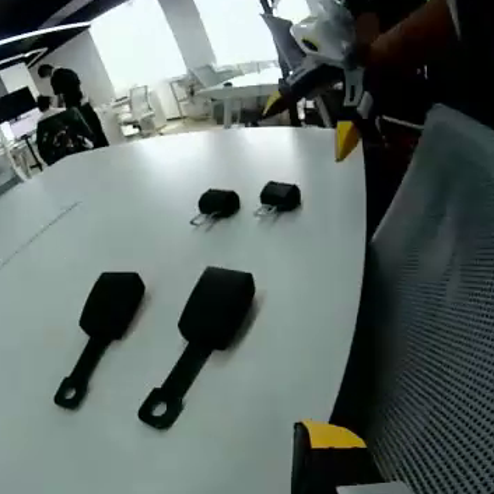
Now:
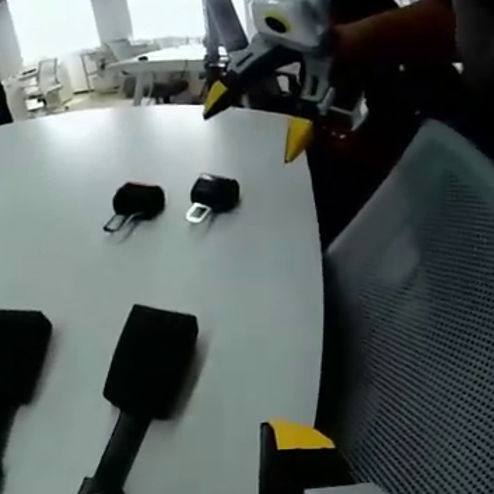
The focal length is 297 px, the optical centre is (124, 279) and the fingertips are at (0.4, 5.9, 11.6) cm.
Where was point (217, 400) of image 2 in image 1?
[268, 343]
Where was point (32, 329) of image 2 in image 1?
[129, 285]
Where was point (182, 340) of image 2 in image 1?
[242, 292]
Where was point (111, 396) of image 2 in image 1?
[183, 330]
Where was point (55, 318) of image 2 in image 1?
[147, 284]
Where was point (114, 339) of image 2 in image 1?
[189, 289]
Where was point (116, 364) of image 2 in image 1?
[189, 307]
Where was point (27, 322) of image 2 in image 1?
[125, 280]
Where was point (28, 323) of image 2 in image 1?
[126, 281]
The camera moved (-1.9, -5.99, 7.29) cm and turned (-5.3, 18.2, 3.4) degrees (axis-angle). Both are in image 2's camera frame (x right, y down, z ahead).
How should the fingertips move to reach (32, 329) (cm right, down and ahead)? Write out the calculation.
Match in image 1: (129, 285)
Lens distortion: small
Corrected for the turn = (129, 285) rotated by (5.3, -18.2, -3.4) degrees = (31, 259)
Shift in y = 259 − 329 = -70 px
Pixels from centre = 259 − 279 = -20 px
Depth = (focal length × move down − pixels from centre × move ahead) / shift = (297 × (-5.99) − (-20) × 7.29) / (-70) = (-1779.03 − (-145.8)) / (-70) = -1633.23 / (-70) = 23.3 cm
Right of the camera ≈ -7.5 cm
Down from the camera ≈ 4.1 cm
Offset = (right, down, depth) − fingertips = (-7.5, 4.1, 23.3) − (0.4, 5.9, 11.6) = (-7.9, -1.8, 11.7) cm
Between the fingers? no
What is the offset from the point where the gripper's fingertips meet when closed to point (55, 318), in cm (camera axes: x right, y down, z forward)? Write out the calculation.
Match in image 1: (147, 284)
Lens distortion: small
Corrected for the turn = (147, 284) rotated by (5.3, -18.2, -3.4) degrees = (51, 257)
Shift in y = 257 − 318 = -61 px
Pixels from centre = 257 − 279 = -22 px
Depth = (focal length × move down − pixels from centre × move ahead) / shift = (297 × (-5.99) − (-22) × 7.29) / (-61) = (-1779.03 − (-160.38)) / (-61) = -1618.65 / (-61) = 26.5 cm
Right of the camera ≈ -6.4 cm
Down from the camera ≈ 3.5 cm
Offset = (right, down, depth) − fingertips = (-6.4, 3.5, 26.5) − (0.4, 5.9, 11.6) = (-6.8, -2.4, 14.9) cm
Between the fingers? no
